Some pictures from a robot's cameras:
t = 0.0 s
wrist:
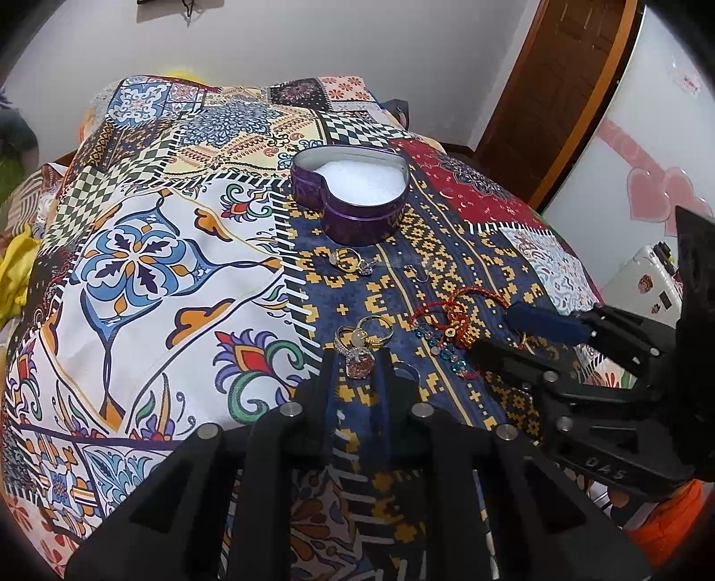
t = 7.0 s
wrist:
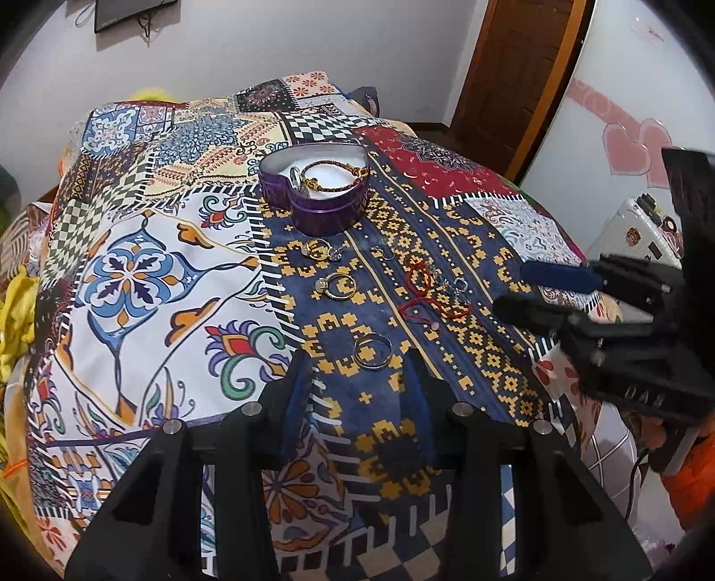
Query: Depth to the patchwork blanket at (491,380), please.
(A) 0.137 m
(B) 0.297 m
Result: (A)
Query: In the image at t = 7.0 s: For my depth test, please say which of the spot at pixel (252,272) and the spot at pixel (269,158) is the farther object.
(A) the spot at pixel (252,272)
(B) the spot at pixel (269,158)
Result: (B)
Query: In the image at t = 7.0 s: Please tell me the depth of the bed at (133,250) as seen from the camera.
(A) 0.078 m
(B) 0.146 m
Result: (B)
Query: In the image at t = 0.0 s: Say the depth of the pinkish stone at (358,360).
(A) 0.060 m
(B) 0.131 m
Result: (B)
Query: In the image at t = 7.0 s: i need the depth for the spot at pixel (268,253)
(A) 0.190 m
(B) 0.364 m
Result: (A)
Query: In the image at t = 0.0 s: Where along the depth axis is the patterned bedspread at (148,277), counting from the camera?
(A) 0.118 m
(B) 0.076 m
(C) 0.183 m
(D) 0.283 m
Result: (A)
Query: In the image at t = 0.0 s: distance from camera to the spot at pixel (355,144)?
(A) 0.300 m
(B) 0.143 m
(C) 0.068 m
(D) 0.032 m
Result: (A)
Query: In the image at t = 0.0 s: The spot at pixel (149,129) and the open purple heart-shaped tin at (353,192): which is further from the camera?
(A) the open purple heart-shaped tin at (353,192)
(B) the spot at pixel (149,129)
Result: (B)
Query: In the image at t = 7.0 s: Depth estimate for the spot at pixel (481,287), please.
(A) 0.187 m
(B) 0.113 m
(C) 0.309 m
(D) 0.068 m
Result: (A)
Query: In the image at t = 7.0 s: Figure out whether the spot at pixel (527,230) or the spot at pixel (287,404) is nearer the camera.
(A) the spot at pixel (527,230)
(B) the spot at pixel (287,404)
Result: (B)
